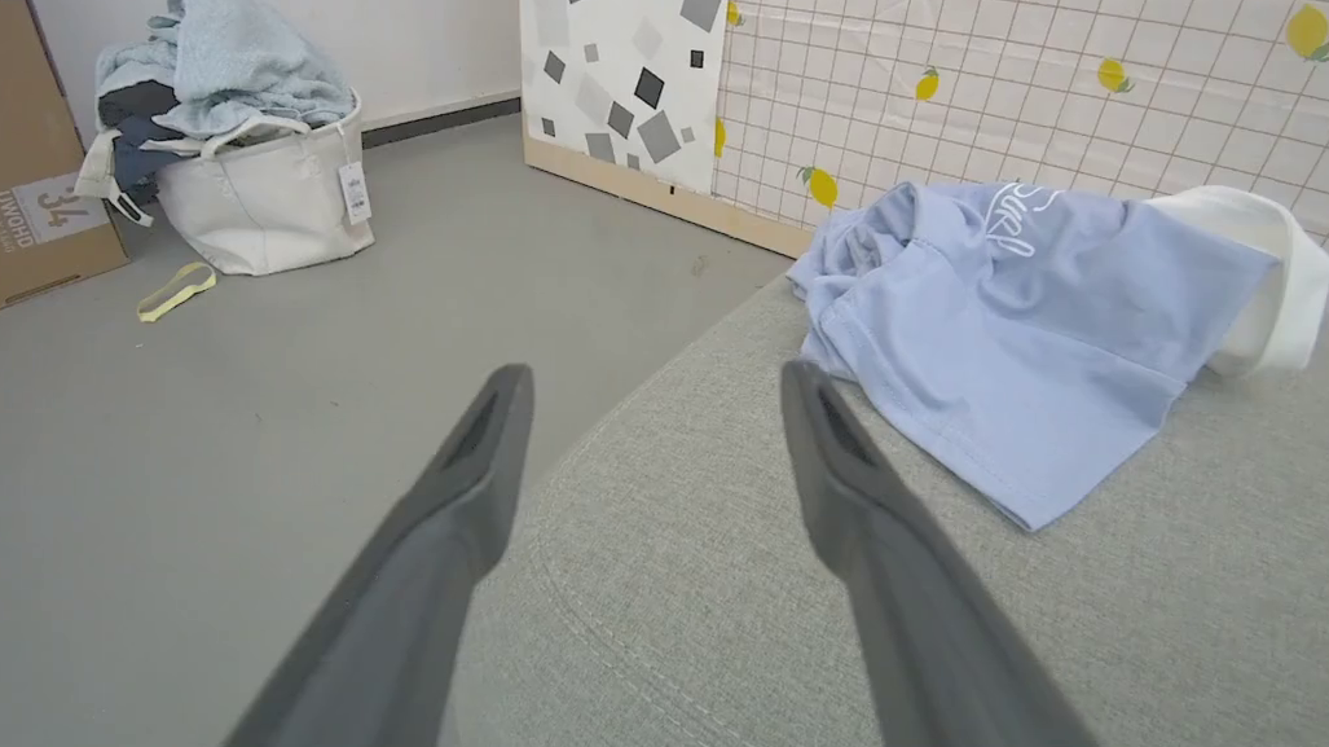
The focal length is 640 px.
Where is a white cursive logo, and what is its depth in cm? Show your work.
Position in the image: (1015, 201)
Edge pixels: (1003, 248), (1029, 186)
Apparent span = sqrt((1029 - 1003)^2 + (248 - 186)^2) = 67 px
Physical span: about 3.6 cm
Depth = focal length * physical span / apparent span = 640 * 3.6 / 67 = 34.4 cm
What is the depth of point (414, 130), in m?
1.68
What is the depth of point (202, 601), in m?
0.62
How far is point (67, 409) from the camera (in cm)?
82.8
